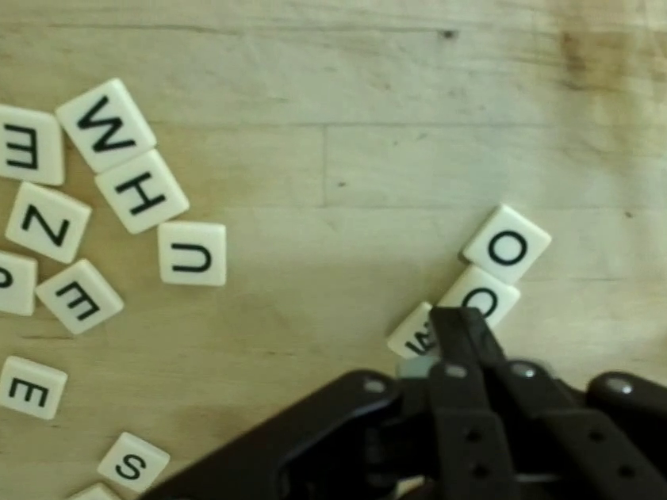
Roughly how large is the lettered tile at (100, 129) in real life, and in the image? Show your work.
True size ≈ 1.9 cm
Edge pixels: (75, 145), (137, 108)
Size in pixels = √((137 - 75)² + (145 - 108)²) = 72 px
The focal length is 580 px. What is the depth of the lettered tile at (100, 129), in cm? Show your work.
Depth = focal length · true size / size in pixels = 580 · 1.9 / 72 = 15.3 cm
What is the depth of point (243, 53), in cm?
14.8
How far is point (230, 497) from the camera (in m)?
0.089
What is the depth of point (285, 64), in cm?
15.0
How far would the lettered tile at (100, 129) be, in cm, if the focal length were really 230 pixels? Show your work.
Depth = focal length · true size / size in pixels = 230 · 1.9 / 72 = 6.1 cm
